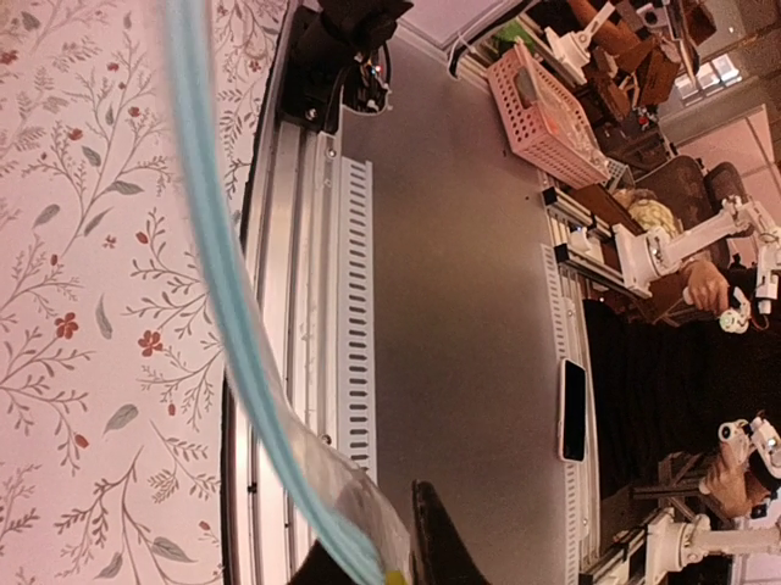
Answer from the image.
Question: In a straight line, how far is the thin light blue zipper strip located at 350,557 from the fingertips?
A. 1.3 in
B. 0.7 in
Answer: A

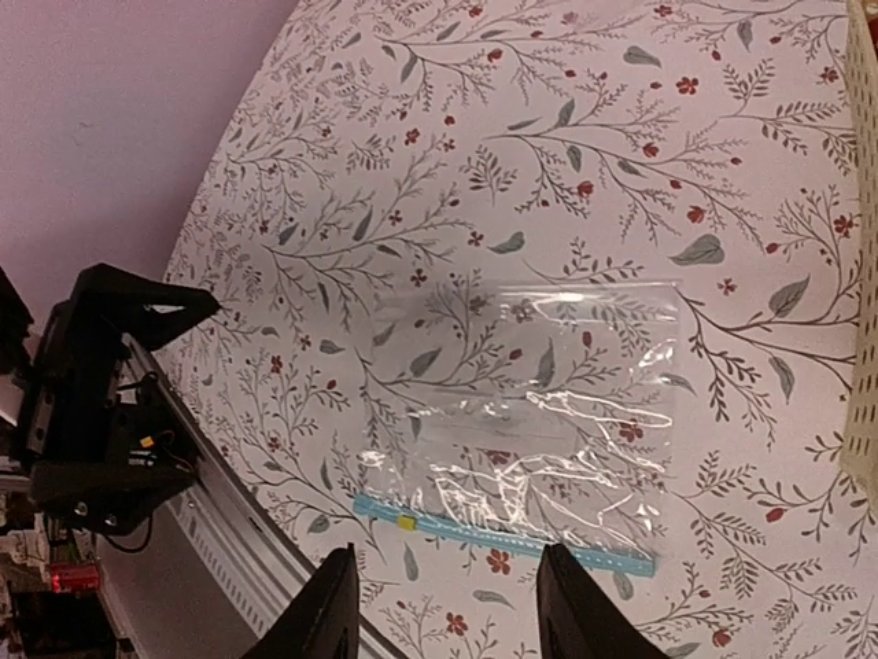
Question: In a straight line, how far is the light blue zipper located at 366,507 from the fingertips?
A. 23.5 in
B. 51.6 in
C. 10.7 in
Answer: C

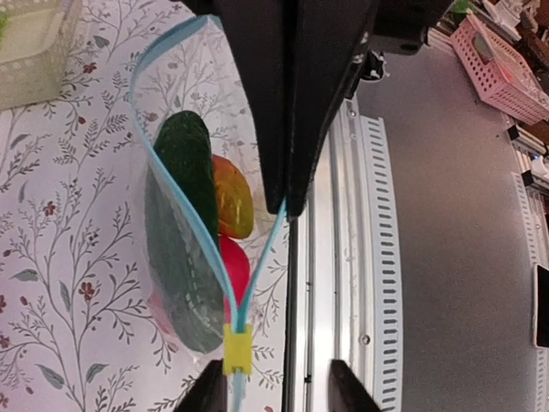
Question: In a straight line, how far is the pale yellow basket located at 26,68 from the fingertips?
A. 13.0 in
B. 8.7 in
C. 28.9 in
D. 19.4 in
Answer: A

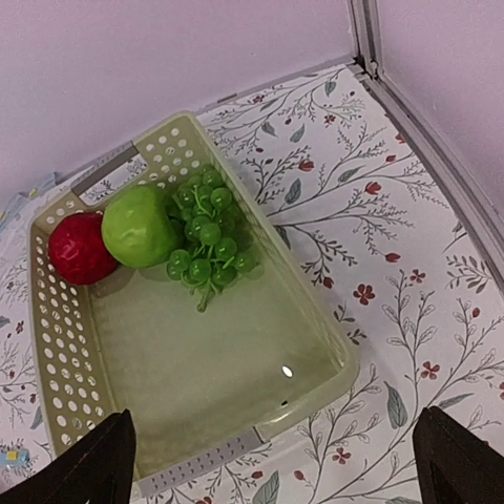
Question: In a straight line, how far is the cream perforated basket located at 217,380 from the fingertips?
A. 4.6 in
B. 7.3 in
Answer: B

